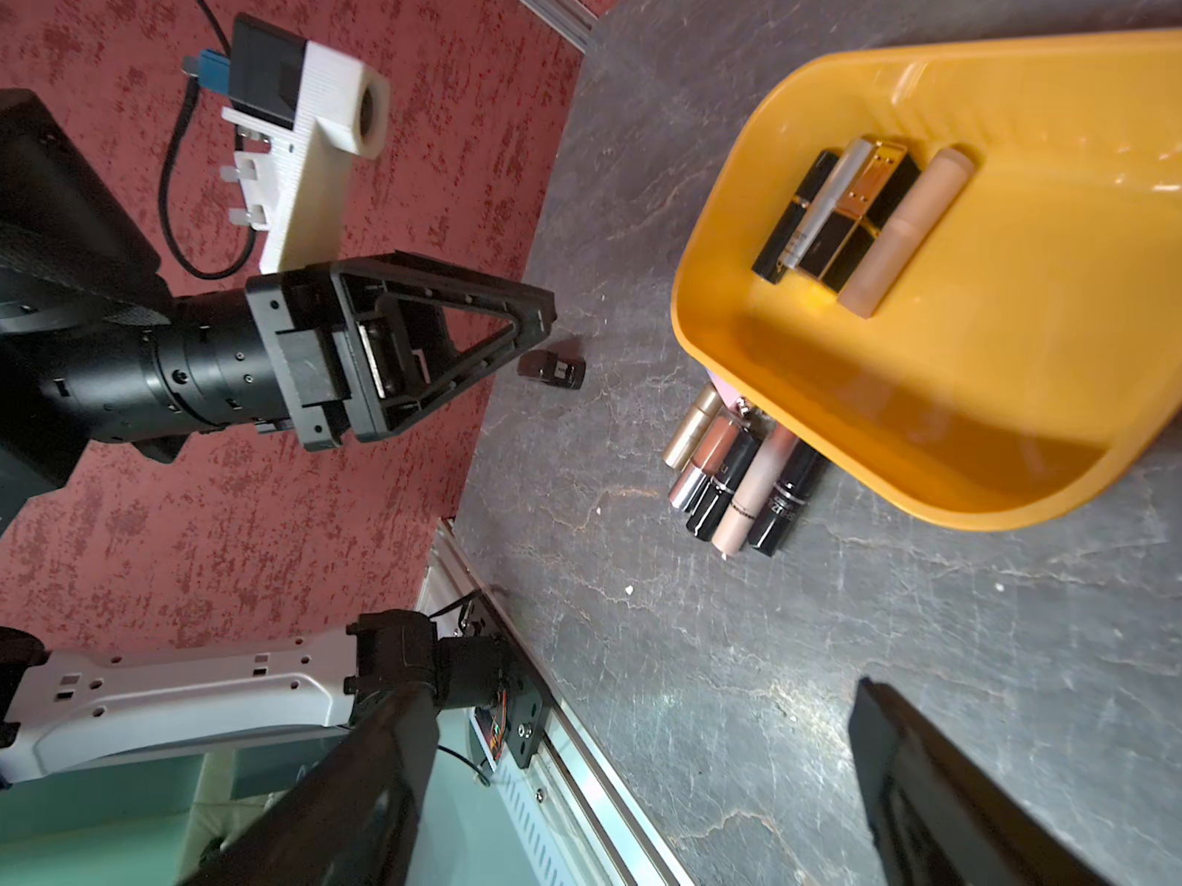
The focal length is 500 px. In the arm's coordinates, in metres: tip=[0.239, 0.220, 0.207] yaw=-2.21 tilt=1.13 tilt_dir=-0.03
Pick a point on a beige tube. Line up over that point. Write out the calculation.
Beige tube: at (943, 179)
Spot straight below the gripper: (997, 679)
Offset right in the picture: about 0.033 m (measured in the arm's xy plane; from this camera angle, the point appears left of the landing spot)
Offset up in the picture: about 0.217 m
Picture right, in the arm's axes = (cos(yaw), sin(yaw)) = (cos(-2.21), sin(-2.21)) = (-0.597, -0.803)
Picture up, in the arm's axes = (-sin(yaw), cos(yaw)) = (0.803, -0.597)
Move = offset right * picture right + offset up * picture up = 0.033 * (-0.597, -0.803) + 0.217 * (0.803, -0.597) = (0.155, -0.156) m
Target = tip + move = (0.239, 0.220) + (0.155, -0.156) = (0.394, 0.064) m
Distance to move = sqrt(0.155^2 + (-0.156)^2) = 0.220 m
Lined up before the move (within 0.02 m)? 0.220 >= 0.02, so no
